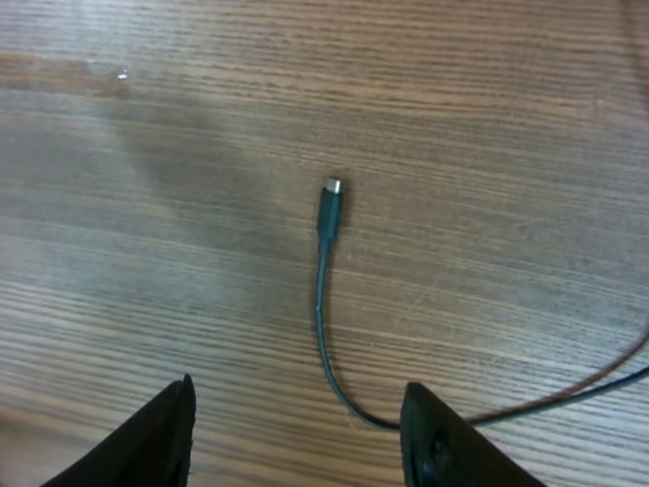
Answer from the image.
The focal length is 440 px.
Measured from the camera, the farther of pixel <490, 77> and pixel <645, 438> is pixel <645, 438>.
Of pixel <496, 145> and pixel <16, 348>, the camera is closer to pixel <496, 145>.
In this image, the depth of pixel <62, 127> is roughly 22.3 cm.
In this image, the depth of pixel <56, 76> is roughly 21.3 cm.
